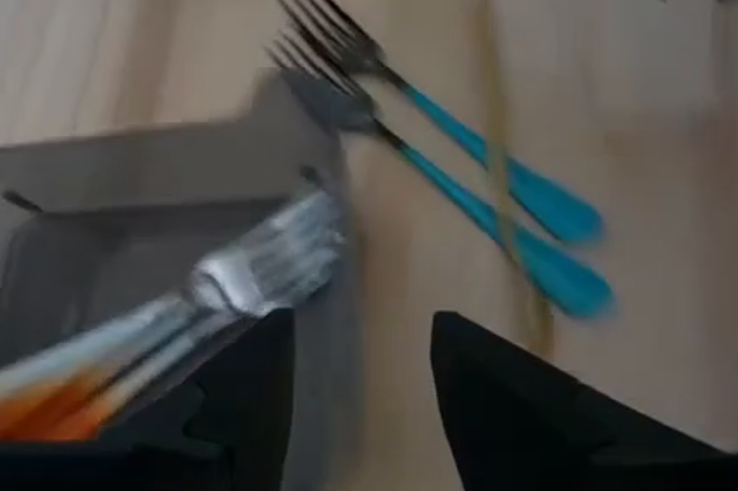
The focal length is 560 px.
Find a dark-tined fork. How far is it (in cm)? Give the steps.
Pixel: (331, 95)
Edge pixels: (272, 48), (604, 309)
Apparent size = √((604 − 272)² + (309 − 48)²) = 422 px
Real size ≈ 18.6 cm
Distance from the camera = focal length × real size ÷ apparent size = 560 × 18.6 ÷ 422 = 24.7 cm
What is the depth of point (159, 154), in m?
0.268
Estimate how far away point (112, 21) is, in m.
0.304
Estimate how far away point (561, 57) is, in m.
0.232
